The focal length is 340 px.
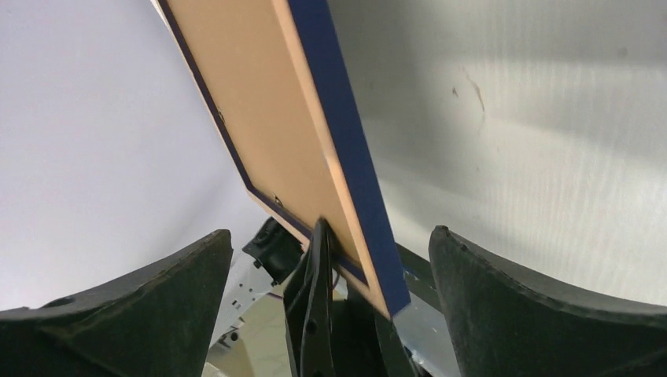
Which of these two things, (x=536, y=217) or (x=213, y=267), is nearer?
(x=213, y=267)

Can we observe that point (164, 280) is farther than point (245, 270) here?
No

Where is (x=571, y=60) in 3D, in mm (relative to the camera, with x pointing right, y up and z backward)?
(105, 58, -149)

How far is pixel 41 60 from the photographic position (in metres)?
0.551

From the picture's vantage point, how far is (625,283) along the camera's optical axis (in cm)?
20.4

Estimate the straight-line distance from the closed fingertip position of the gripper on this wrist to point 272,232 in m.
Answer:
0.464

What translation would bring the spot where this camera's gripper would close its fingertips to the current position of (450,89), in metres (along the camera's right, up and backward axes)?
(0.074, 0.081, -0.062)

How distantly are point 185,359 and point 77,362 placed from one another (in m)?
0.045

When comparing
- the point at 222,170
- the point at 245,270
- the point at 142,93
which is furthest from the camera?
the point at 222,170

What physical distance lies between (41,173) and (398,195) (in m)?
0.623

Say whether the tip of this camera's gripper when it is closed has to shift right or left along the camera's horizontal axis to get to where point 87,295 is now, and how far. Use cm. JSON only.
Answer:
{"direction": "left", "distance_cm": 5.4}

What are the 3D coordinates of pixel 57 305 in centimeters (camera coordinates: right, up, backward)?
(-5.2, -2.2, -6.3)

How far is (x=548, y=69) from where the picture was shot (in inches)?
6.25

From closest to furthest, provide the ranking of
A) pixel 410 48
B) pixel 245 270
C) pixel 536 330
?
pixel 536 330, pixel 410 48, pixel 245 270

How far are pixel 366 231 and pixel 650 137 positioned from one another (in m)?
0.129

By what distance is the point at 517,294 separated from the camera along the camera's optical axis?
3.11 inches

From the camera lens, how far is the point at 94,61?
59.5 cm

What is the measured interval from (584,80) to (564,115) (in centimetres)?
2.0

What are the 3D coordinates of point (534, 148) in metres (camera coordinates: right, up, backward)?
(0.114, 0.025, -0.192)

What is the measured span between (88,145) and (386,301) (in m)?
0.672

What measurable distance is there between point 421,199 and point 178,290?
26.2 centimetres

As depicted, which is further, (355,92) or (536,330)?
(355,92)

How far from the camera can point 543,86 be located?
0.165m

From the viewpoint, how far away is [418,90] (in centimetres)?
23.3

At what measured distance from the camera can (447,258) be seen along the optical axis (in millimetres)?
127

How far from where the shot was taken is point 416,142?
0.896 feet

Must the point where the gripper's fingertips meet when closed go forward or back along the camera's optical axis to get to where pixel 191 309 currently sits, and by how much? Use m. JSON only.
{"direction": "back", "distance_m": 0.044}
